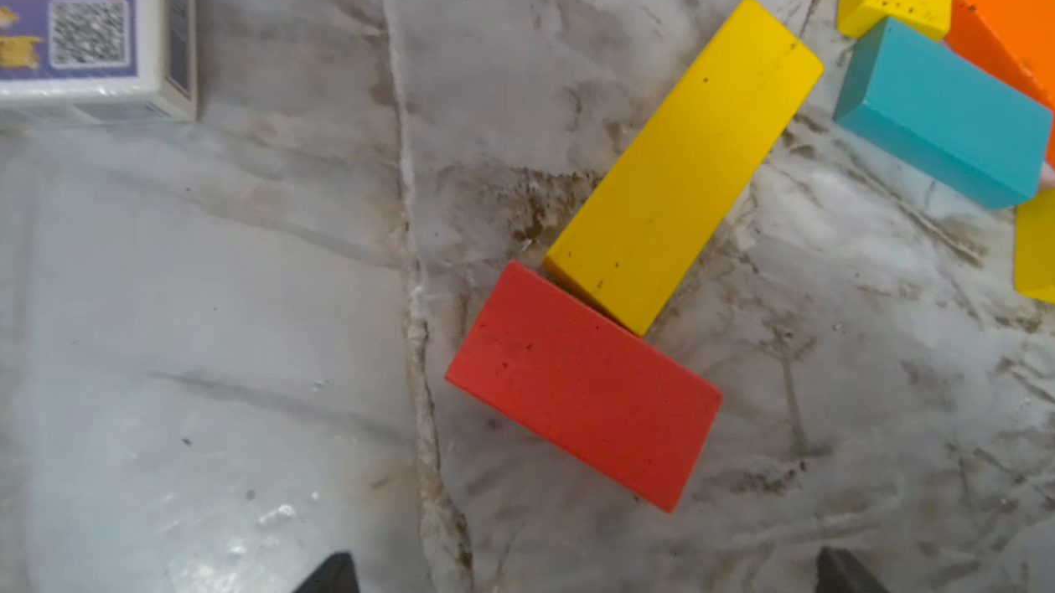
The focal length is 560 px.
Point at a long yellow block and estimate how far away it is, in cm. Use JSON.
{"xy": [622, 255], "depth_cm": 13.7}
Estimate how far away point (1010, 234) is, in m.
0.180
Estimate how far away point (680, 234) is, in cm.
14.1
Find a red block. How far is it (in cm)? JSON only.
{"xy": [549, 360], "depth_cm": 12.9}
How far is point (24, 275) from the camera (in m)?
0.124
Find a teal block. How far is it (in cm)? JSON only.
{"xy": [963, 126], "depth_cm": 16.5}
